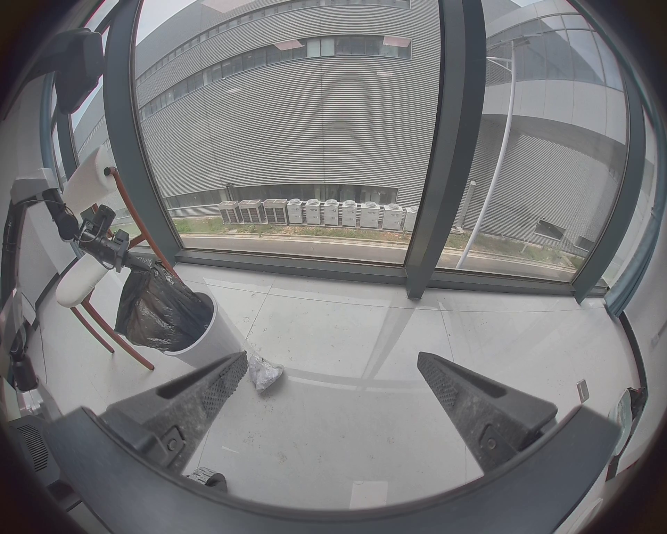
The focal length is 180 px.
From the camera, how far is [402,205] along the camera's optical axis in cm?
68.4

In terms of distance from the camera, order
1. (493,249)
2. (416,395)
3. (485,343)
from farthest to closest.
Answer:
1. (493,249)
2. (485,343)
3. (416,395)

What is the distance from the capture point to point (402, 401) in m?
0.469

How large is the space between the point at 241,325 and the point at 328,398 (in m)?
0.448

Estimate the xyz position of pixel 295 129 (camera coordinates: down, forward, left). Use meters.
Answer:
(-0.504, 0.554, 0.133)

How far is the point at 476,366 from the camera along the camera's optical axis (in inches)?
20.36

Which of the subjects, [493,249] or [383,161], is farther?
[493,249]

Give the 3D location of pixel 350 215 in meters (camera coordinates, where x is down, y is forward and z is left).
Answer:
(-0.223, 0.742, -0.077)

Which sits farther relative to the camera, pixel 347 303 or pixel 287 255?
pixel 287 255

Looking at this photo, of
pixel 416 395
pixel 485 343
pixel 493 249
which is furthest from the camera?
pixel 493 249

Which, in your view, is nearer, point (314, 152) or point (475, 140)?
point (475, 140)

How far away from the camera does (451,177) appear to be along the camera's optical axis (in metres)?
0.440

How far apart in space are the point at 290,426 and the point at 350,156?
3.002 feet

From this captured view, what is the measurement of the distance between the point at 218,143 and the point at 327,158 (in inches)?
19.11

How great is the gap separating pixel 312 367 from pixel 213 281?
0.715 metres

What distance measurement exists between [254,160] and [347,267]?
63.2cm

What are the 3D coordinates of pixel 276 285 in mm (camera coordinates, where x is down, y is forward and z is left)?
(87, 857, 273)

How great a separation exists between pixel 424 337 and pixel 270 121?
1.015 m

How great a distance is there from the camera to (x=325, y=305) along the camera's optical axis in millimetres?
767

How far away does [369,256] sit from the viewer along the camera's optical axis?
0.868m

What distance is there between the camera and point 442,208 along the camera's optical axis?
1.661 ft

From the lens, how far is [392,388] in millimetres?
505

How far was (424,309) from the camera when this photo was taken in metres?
0.732
